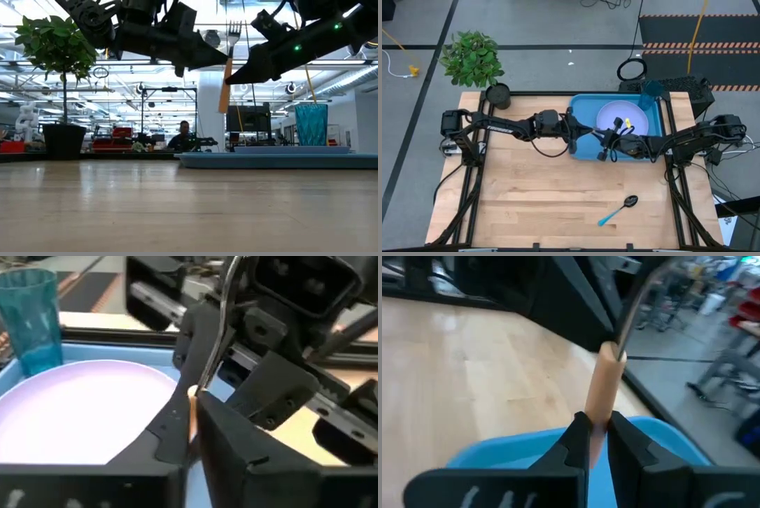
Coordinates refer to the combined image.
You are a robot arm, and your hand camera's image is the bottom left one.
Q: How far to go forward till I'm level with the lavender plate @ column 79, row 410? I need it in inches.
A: Around 9.8in
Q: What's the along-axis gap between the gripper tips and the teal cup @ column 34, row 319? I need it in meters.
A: Around 0.296m
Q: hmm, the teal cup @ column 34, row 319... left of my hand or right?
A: Left
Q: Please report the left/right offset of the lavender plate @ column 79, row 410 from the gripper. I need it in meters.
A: Left 0.123m
